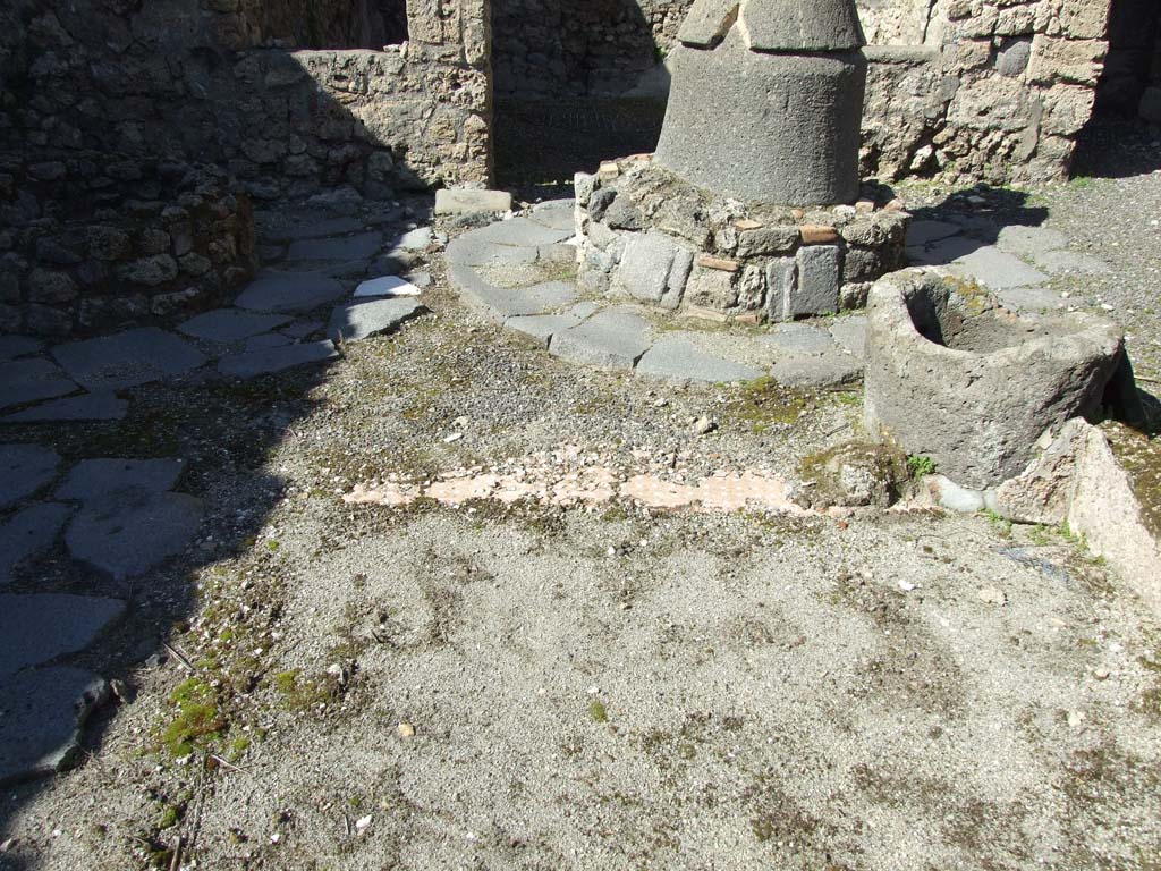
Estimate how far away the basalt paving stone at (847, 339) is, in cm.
459.8
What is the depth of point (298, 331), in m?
4.977
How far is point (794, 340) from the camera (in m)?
4.574
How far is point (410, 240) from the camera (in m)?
6.184
